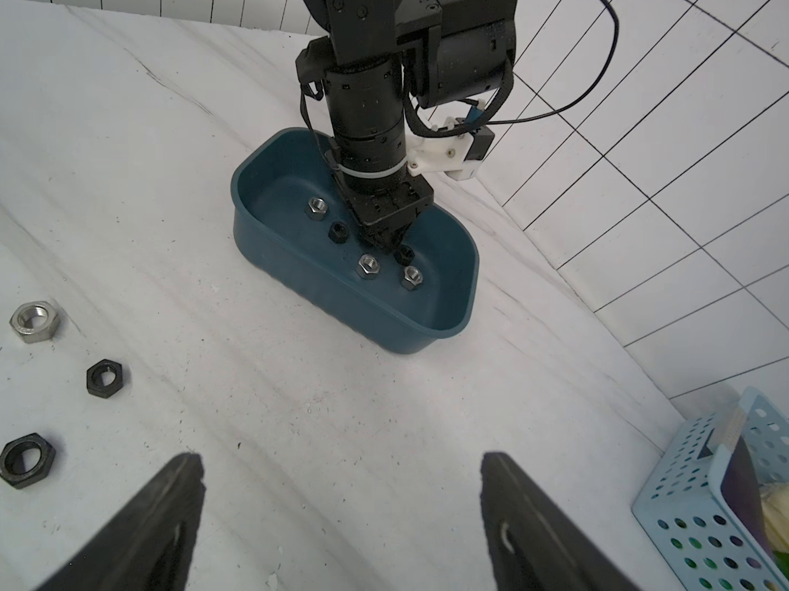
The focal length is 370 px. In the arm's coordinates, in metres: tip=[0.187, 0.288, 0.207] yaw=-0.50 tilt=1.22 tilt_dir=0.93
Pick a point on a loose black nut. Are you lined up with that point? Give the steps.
Loose black nut: at (105, 379)
Where the gripper would land, going straight down: (231, 555)
Gap right in the image ≈ -0.106 m
Gap up in the image ≈ 0.089 m
Image right, in the arm's axes = (cos(yaw), sin(yaw)) = (cos(-0.50), sin(-0.50)) = (0.878, -0.479)
Image up, in the arm's axes = (-sin(yaw), cos(yaw)) = (0.479, 0.878)
Move = gap right × image right + gap up × image up = -0.106 × (0.878, -0.479) + 0.089 × (0.479, 0.878) = (-0.050, 0.129) m
New position = tip + move = (0.187, 0.288) + (-0.050, 0.129) = (0.137, 0.417) m
Length of the move = √((-0.050)² + 0.129²) = 0.138 m
Lined up (within 0.02 m)? 0.138 ≥ 0.02, so no
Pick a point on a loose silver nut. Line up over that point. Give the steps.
Loose silver nut: at (34, 321)
Where the gripper would land, going straight down: (231, 555)
Gap right in the image ≈ -0.164 m
Gap up in the image ≈ 0.118 m
Image right, in the arm's axes = (cos(yaw), sin(yaw)) = (cos(-0.50), sin(-0.50)) = (0.878, -0.479)
Image up, in the arm's axes = (-sin(yaw), cos(yaw)) = (0.479, 0.878)
Move = gap right × image right + gap up × image up = -0.164 × (0.878, -0.479) + 0.118 × (0.479, 0.878) = (-0.087, 0.182) m
New position = tip + move = (0.187, 0.288) + (-0.087, 0.182) = (0.100, 0.470) m
Length of the move = √((-0.087)² + 0.182²) = 0.202 m
Lined up already (within 0.02 m)? 0.202 ≥ 0.02, so no
